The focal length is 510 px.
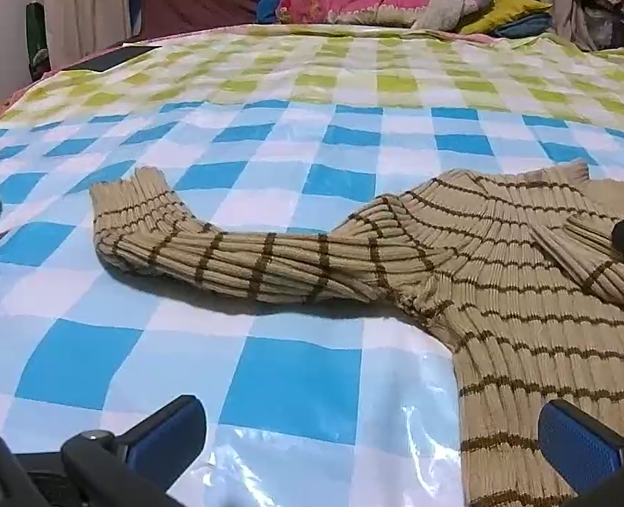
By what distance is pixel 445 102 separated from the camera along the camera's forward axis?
23.66 inches

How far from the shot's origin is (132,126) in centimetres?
57.6

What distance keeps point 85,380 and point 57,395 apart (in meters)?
0.02

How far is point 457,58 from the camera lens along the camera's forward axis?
85.2 centimetres

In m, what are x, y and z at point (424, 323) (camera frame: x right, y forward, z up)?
(0.055, 0.247, -0.035)

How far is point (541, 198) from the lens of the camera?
0.36m

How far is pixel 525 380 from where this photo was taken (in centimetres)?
20.2

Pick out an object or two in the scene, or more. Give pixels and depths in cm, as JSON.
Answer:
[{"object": "flat sleeve", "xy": [230, 253], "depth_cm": 25.7}]

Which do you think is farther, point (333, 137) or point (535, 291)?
point (333, 137)

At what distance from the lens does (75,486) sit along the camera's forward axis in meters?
0.08

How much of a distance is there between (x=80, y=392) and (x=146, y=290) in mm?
80

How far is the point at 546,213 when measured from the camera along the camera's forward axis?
34.5cm

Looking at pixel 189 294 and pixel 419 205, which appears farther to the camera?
pixel 419 205

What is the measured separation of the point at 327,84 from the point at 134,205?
395 millimetres

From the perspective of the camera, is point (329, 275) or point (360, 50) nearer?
point (329, 275)

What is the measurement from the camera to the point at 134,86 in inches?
30.04

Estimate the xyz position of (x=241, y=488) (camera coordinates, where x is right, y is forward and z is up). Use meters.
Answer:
(-0.028, 0.176, -0.086)

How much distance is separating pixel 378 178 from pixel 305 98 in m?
0.25
